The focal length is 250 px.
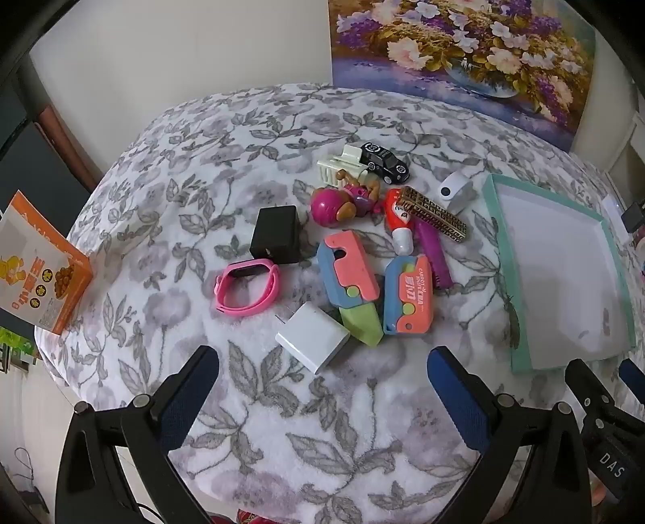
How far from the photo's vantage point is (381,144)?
1.006 feet

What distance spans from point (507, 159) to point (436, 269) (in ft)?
0.926

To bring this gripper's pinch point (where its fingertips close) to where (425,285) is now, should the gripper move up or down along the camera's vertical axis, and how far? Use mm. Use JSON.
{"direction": "up", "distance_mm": 27}

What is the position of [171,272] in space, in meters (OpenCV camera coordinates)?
(-0.172, -0.005, 0.247)

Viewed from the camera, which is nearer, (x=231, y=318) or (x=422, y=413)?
(x=422, y=413)

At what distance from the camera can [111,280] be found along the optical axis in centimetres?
25.4

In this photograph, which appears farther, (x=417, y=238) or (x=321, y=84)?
(x=321, y=84)

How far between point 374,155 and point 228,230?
190mm

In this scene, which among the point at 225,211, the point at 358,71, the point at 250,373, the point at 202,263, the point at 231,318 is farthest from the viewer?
the point at 358,71

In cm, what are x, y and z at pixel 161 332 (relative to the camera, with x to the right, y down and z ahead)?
(-16.8, 5.8, 21.7)

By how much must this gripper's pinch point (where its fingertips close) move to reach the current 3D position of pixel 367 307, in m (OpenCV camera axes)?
(0.038, -0.010, 0.068)

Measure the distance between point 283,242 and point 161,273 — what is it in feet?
0.524

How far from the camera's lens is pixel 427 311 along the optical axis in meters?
0.186

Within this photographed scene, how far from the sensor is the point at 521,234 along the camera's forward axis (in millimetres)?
227

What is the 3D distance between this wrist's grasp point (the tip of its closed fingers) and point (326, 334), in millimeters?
51

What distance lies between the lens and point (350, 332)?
196 millimetres

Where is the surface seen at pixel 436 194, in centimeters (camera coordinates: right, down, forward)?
(13.8, -9.8, 26.3)

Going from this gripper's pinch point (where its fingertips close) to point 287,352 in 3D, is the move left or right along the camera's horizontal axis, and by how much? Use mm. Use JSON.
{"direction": "left", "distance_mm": 28}

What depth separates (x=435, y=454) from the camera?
15.1 centimetres

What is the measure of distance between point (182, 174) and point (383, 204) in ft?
1.005

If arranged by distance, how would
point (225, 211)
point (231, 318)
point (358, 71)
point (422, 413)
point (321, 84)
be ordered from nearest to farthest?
point (422, 413), point (231, 318), point (225, 211), point (358, 71), point (321, 84)

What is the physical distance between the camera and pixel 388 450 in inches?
6.26

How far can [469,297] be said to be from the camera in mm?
208

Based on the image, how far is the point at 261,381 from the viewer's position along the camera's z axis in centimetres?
19.3

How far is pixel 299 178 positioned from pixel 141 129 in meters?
0.796

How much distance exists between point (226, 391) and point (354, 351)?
4.63 inches
